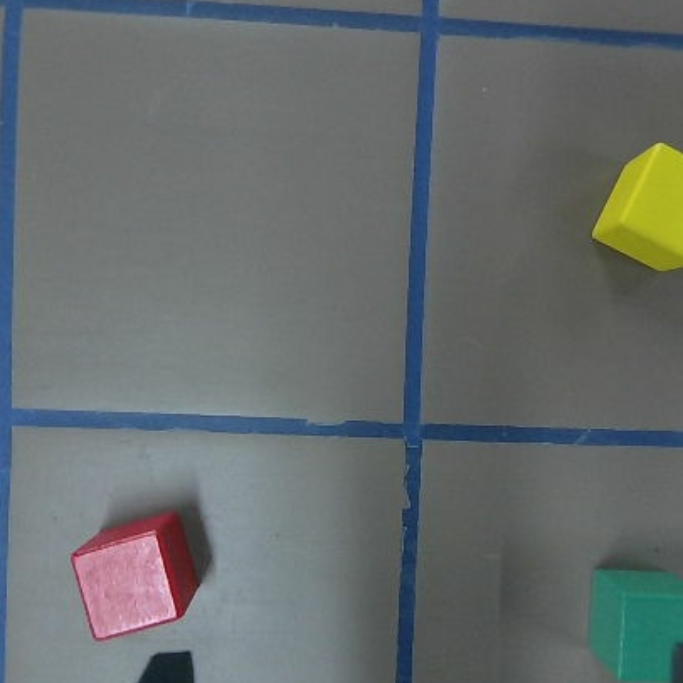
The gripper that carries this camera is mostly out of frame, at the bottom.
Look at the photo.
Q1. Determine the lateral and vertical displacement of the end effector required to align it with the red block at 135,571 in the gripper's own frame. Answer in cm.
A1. 13.7 centimetres to the left / 7.0 centimetres down.

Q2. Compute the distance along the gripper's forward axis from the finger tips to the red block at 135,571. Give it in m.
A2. 0.247 metres.

